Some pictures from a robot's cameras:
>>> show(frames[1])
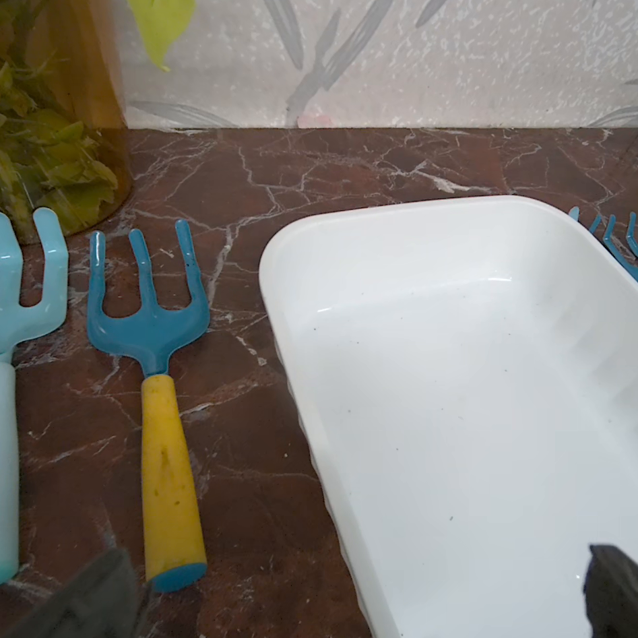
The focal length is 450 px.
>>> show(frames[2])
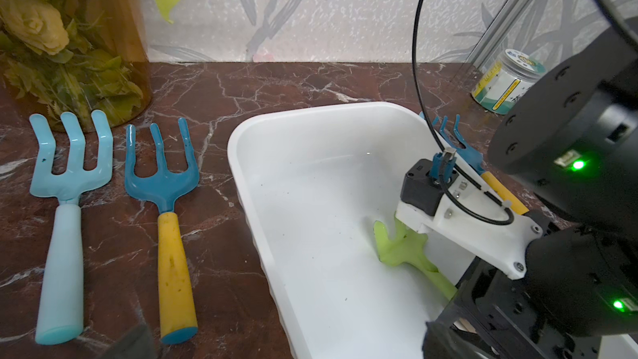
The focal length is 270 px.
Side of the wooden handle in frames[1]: left.
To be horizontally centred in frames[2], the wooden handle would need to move right.
